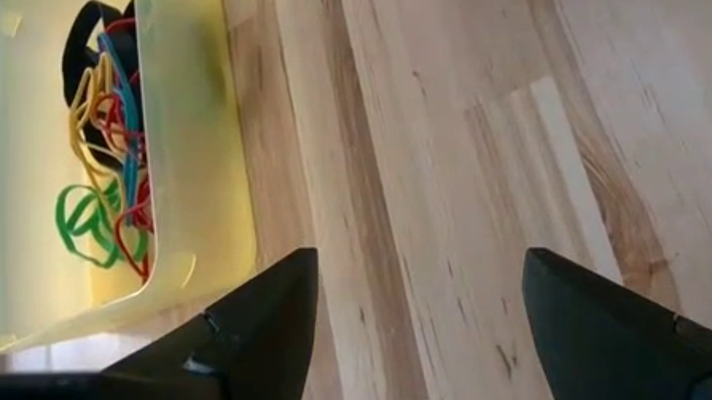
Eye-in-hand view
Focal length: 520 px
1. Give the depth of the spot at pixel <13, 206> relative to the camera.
36.2 cm
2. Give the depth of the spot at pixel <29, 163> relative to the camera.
37.8 cm
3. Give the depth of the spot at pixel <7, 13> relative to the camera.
38.7 cm
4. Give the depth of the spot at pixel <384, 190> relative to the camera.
23.5 cm
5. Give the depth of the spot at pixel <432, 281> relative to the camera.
21.4 cm
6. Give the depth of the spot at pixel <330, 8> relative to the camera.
27.1 cm
